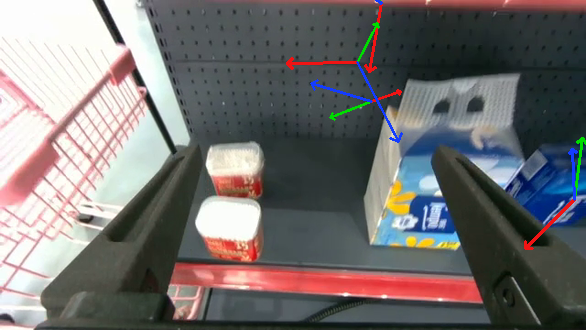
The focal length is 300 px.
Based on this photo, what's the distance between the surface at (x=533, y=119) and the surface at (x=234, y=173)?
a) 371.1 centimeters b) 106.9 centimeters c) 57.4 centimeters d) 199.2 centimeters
c) 57.4 centimeters
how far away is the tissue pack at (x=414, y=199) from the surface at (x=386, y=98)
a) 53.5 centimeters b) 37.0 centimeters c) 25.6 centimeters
c) 25.6 centimeters
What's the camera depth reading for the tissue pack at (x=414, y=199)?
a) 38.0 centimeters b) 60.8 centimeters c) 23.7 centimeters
a) 38.0 centimeters
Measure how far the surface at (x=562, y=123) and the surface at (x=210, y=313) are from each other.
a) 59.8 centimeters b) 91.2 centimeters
b) 91.2 centimeters
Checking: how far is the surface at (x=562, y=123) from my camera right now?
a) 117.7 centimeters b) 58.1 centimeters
b) 58.1 centimeters
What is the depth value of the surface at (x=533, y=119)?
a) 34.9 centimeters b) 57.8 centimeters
b) 57.8 centimeters
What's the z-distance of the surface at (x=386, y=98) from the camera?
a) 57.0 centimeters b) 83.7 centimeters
a) 57.0 centimeters
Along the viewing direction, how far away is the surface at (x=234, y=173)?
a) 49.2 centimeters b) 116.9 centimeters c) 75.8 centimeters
a) 49.2 centimeters
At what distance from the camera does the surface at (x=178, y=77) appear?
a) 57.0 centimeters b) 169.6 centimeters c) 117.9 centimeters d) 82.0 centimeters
a) 57.0 centimeters
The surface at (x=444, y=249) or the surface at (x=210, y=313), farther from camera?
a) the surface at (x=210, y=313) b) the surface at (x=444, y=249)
a) the surface at (x=210, y=313)
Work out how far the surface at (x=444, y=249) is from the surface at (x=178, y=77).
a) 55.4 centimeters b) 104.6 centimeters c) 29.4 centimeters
a) 55.4 centimeters
